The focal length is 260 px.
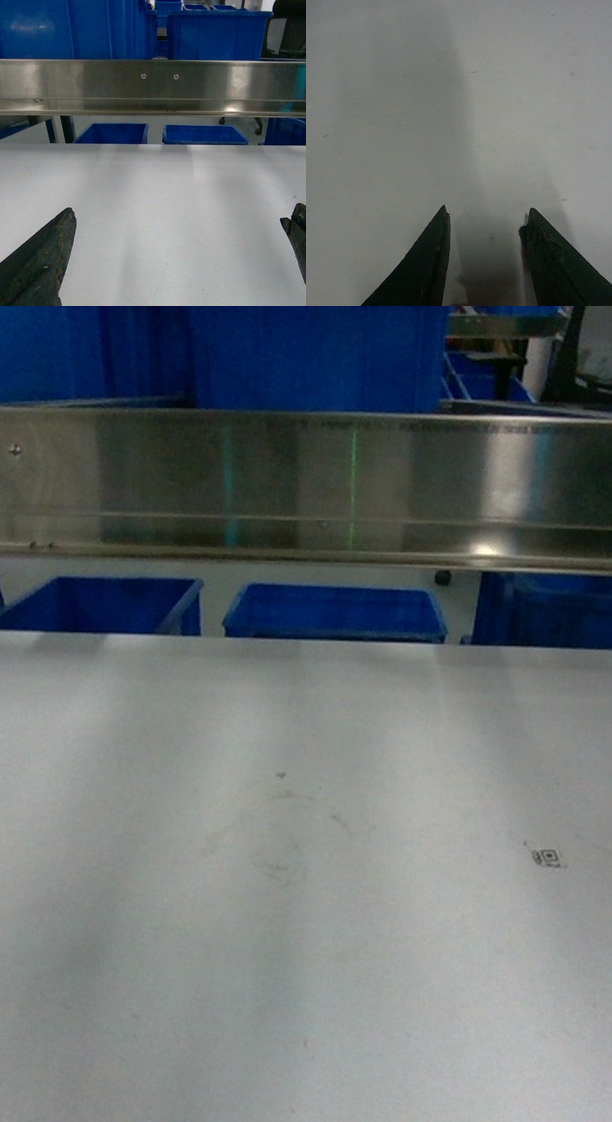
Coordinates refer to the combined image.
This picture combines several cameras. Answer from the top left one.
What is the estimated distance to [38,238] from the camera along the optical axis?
0.263 ft

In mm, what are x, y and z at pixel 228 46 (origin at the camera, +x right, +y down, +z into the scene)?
(212, -298, 720)

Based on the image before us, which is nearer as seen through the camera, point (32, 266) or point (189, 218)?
point (32, 266)

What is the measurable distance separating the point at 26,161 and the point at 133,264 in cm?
33.2

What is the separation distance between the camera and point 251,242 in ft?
1.093

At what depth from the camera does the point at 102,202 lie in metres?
0.408

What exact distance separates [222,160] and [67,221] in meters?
0.456

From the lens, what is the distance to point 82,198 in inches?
16.39

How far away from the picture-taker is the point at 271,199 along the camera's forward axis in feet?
1.348

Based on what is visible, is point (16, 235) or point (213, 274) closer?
point (213, 274)

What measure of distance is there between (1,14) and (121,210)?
1.221ft

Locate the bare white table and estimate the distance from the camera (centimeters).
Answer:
(162, 190), 43.1 centimeters

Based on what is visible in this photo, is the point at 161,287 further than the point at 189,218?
No

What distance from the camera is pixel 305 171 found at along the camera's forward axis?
0.478m

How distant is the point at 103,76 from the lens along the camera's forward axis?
456 mm

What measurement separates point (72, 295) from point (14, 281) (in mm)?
247

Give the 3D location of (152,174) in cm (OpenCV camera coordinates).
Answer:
(0.0, 3.9, 47.2)

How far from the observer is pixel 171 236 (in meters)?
0.345
